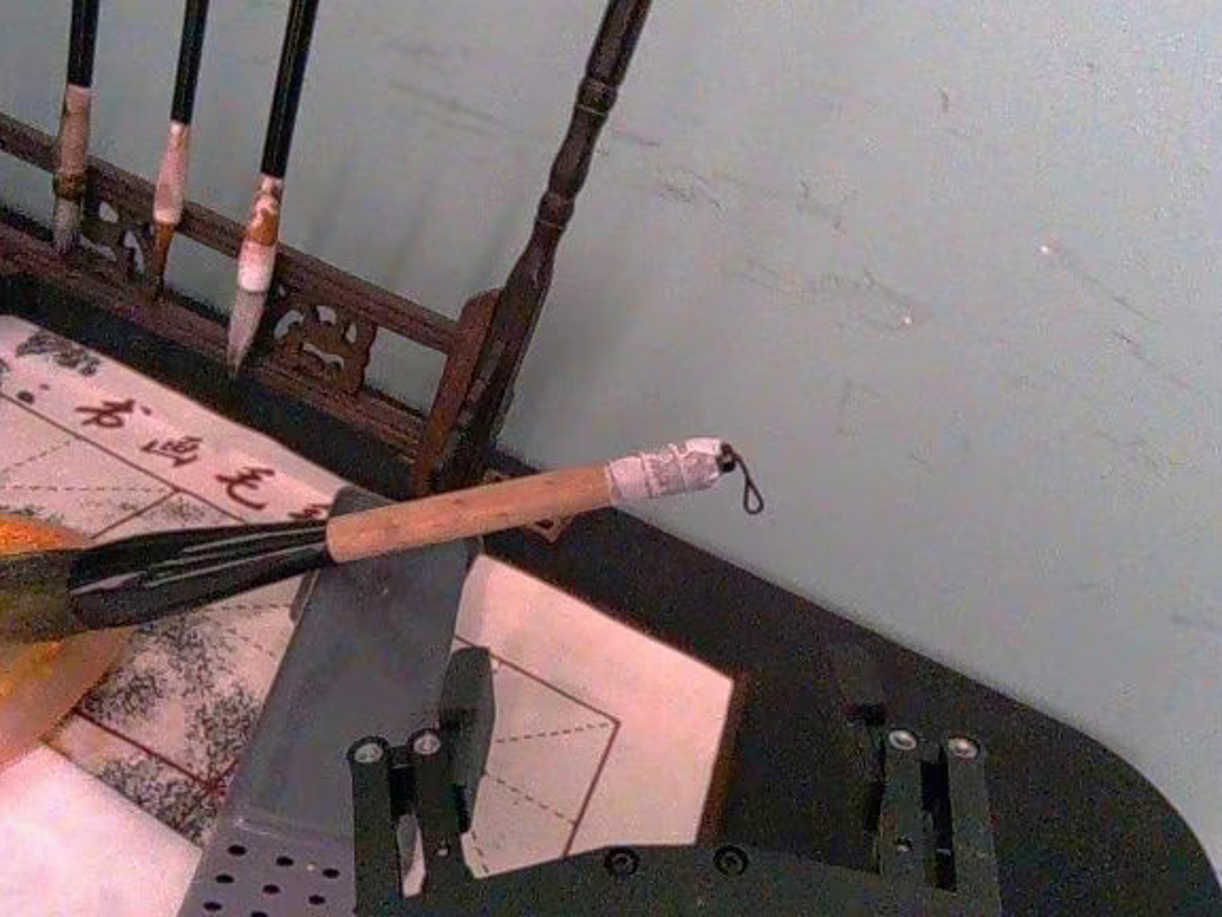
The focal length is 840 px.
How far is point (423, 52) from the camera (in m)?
0.403
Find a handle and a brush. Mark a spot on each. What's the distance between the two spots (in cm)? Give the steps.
Handle: at (690, 465), depth ≈ 23.2 cm
Brush: at (58, 593), depth ≈ 21.9 cm
Offset across the image ≈ 17.2 cm
Depth offset = 23.2 − 21.9 = 1.3 cm
Distance = √(offset across the image² + depth offset²) = √(17.2² + 1.3²) = 17.2 cm
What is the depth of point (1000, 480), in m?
0.400
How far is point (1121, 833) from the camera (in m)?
0.369
